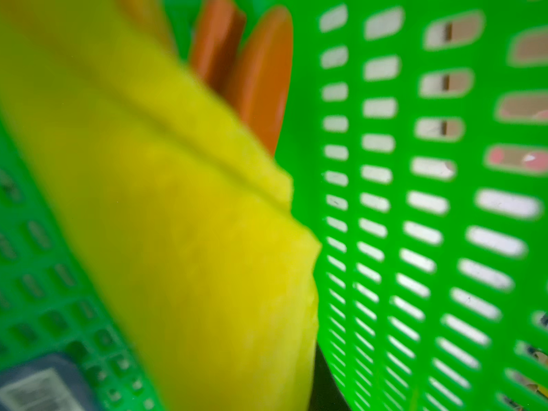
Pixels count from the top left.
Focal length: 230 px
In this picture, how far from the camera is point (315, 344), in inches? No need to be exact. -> 3 inches
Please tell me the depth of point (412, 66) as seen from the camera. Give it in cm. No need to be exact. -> 6 centimetres
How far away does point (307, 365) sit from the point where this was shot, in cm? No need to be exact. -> 7 centimetres
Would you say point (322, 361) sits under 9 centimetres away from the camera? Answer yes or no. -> yes
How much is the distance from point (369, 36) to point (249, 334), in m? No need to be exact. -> 0.09 metres
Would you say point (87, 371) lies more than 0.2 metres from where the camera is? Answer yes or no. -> no
